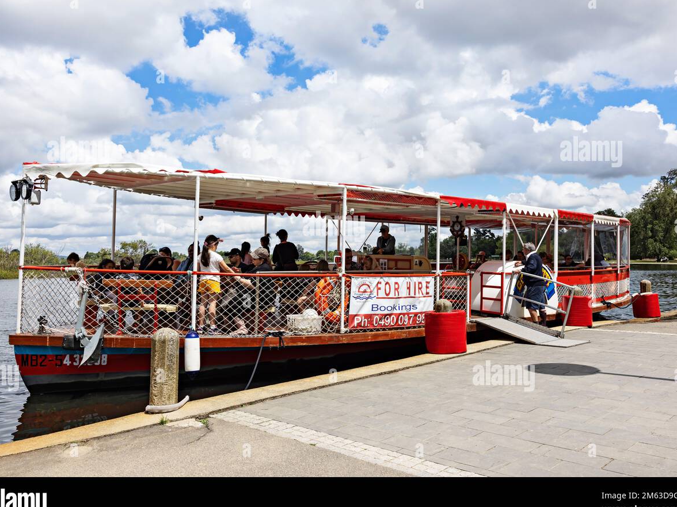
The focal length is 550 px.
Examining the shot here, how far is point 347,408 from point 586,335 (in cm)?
811

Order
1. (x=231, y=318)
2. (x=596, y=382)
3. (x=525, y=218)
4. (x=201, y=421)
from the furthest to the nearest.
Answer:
(x=525, y=218) > (x=231, y=318) > (x=596, y=382) > (x=201, y=421)

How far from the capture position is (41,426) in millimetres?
8079

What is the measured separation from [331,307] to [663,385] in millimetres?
5128

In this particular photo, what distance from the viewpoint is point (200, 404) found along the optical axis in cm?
663

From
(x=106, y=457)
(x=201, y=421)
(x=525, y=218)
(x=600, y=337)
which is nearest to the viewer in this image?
(x=106, y=457)

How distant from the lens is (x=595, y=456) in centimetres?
472

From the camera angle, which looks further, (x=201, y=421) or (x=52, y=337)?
(x=52, y=337)

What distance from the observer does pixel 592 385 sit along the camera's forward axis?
740 centimetres

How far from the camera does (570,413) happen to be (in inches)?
239

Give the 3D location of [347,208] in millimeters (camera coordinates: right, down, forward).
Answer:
(238, -1137, 13800)

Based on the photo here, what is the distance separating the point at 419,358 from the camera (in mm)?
9597

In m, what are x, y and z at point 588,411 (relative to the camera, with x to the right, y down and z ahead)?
(2.80, 1.77, 6.16)

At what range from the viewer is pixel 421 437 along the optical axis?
5287 millimetres

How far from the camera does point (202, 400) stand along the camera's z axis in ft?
22.5

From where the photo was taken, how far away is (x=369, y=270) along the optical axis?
12647 mm

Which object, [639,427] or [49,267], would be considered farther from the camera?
[49,267]

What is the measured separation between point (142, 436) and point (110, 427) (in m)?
0.47

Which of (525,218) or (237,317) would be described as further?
(525,218)

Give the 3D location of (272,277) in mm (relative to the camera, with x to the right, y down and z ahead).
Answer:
(-1086, 403, 9014)

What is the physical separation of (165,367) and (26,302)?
3352 millimetres

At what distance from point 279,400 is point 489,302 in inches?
303
